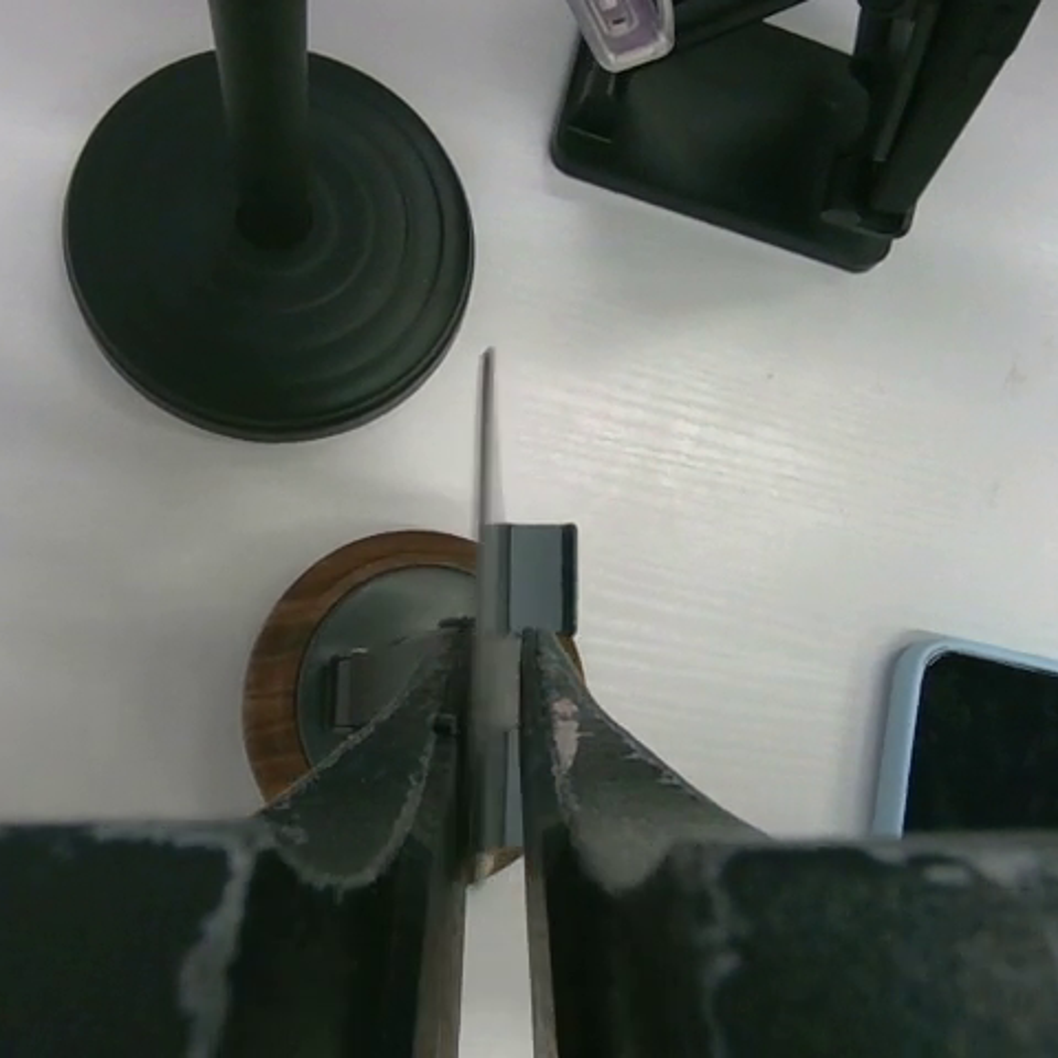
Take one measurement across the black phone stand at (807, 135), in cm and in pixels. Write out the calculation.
Real size ≈ 11.3 cm
Edges: (554, 135), (957, 135)
Apparent size = 957 − 554 = 403 px
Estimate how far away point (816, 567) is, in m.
0.294
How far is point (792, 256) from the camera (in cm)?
30.6
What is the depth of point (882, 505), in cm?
30.2
